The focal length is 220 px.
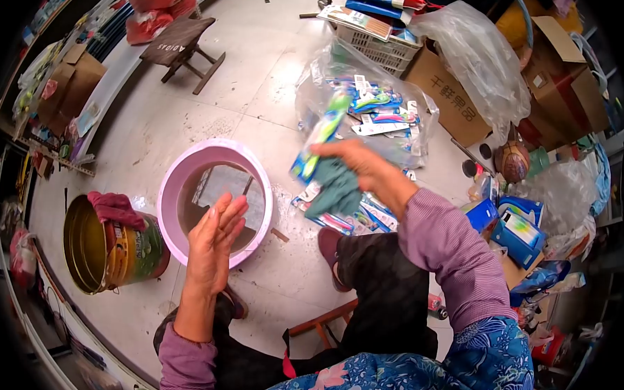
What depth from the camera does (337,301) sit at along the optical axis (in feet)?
2.281

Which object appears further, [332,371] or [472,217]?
[472,217]

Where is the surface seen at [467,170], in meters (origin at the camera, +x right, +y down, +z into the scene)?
(0.770, -0.118, 0.856)

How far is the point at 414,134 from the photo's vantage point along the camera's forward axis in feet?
2.526

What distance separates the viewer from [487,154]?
0.873m

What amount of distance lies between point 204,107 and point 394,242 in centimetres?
91.4

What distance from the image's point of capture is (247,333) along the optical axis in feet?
2.073

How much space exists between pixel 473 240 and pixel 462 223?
0.029 metres

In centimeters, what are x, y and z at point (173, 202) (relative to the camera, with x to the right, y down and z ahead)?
(-45.2, 2.7, 59.9)

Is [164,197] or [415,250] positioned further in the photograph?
[164,197]

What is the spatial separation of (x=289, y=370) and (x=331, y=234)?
0.454 meters

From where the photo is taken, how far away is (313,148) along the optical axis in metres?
0.341

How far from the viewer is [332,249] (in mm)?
669

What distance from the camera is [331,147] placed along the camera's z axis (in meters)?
0.325

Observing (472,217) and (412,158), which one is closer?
(472,217)

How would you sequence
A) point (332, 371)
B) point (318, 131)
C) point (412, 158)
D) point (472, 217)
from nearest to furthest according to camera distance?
1. point (332, 371)
2. point (318, 131)
3. point (472, 217)
4. point (412, 158)

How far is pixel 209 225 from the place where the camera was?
0.818 feet

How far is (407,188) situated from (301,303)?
57.5 centimetres

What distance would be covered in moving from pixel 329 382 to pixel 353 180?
12.13 inches

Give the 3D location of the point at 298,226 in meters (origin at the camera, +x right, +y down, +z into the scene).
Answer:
(-0.047, 0.110, 0.750)

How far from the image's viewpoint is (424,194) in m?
0.276

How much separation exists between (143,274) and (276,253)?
47.6 centimetres

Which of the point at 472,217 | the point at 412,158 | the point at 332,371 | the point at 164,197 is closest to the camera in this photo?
the point at 332,371
